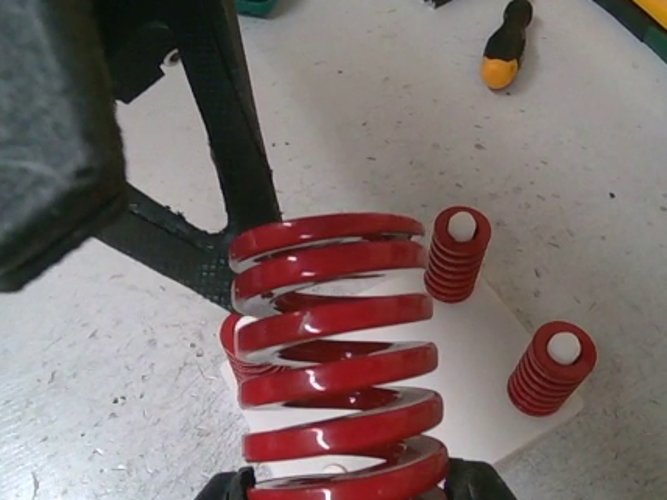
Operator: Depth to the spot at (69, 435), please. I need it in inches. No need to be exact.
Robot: Around 13 in
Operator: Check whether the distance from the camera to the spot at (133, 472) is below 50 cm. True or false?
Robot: True
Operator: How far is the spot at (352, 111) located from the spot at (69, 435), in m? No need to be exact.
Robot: Around 0.29 m
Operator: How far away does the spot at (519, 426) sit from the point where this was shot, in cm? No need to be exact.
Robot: Around 31 cm
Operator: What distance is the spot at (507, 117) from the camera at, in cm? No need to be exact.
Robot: Around 45 cm
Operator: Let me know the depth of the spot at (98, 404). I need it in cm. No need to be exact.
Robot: Around 33 cm
